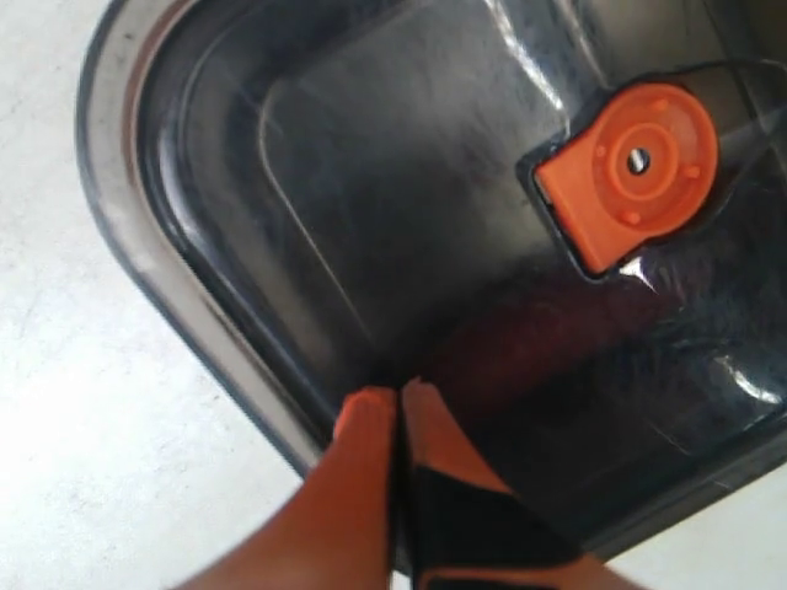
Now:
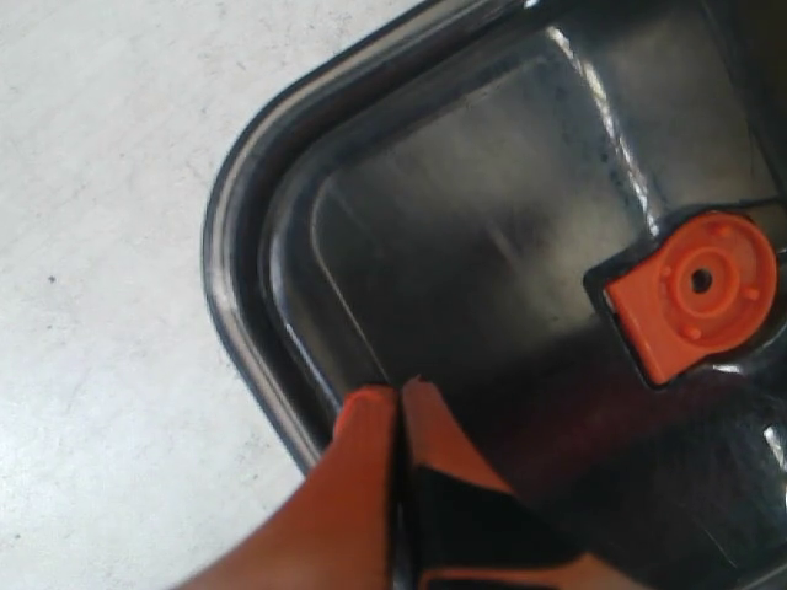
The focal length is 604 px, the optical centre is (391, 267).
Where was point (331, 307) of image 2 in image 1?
[282, 223]
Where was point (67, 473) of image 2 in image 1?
[26, 396]
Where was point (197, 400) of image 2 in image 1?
[152, 321]
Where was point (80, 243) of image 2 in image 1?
[21, 162]
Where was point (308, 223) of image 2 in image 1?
[253, 135]
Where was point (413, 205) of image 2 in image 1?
[362, 114]
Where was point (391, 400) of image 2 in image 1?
on the gripper
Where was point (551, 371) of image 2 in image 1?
[509, 283]
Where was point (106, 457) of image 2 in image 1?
[64, 380]
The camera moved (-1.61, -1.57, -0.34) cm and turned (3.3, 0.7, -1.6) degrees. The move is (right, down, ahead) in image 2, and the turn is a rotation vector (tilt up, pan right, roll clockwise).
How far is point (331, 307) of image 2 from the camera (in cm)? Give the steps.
Match in image 1: (282, 223)
Lens distortion: small
Corrected for the turn = (282, 223) rotated by (-3.3, -0.7, 1.6) degrees = (275, 255)
Parallax in x = 275 − 331 = -56 px
Pixels from centre = 275 − 391 = -116 px
Depth = (focal length × move right − pixels from centre × move ahead) / parallax = (604 × (-1.61) − (-116) × (-0.34)) / (-56) = (-972.44 − 39.44) / (-56) = -1011.88 / (-56) = 18.1 cm
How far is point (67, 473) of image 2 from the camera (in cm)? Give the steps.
Match in image 1: (26, 396)
Lens distortion: small
Corrected for the turn = (26, 396) rotated by (-3.3, -0.7, 1.6) degrees = (7, 423)
Parallax in x = 7 − 67 = -60 px
Pixels from centre = 7 − 391 = -384 px
Depth = (focal length × move right − pixels from centre × move ahead) / parallax = (604 × (-1.61) − (-384) × (-0.34)) / (-60) = (-972.44 − 130.56) / (-60) = -1103 / (-60) = 18.4 cm
